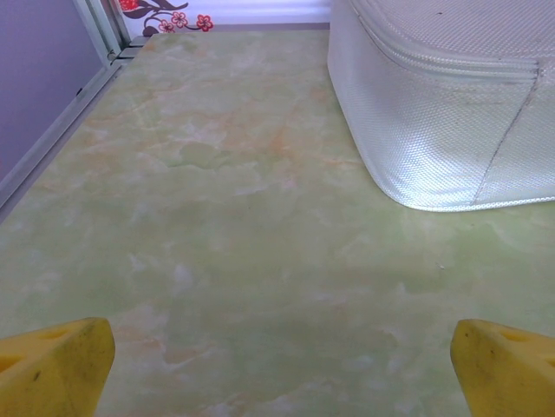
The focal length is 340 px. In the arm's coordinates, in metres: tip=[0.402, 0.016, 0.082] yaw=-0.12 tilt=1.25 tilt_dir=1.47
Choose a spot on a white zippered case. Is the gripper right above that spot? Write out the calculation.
White zippered case: at (451, 104)
Going straight down, the gripper lands at: (290, 385)
Error right in the picture ~ 0.075 m
Error up in the picture ~ 0.095 m
Picture right, in the arm's axes = (cos(yaw), sin(yaw)) = (cos(-0.12), sin(-0.12)) = (0.993, -0.120)
Picture up, in the arm's axes = (-sin(yaw), cos(yaw)) = (0.120, 0.993)
Move = error right * picture right + error up * picture up = 0.075 * (0.993, -0.120) + 0.095 * (0.120, 0.993) = (0.086, 0.085) m
Goal = tip + move = (0.402, 0.016) + (0.086, 0.085) = (0.488, 0.101) m
Distance to move = sqrt(0.086**2 + 0.085**2) = 0.121 m
Lined up (within 0.02 m)? 0.121 >= 0.02, so no
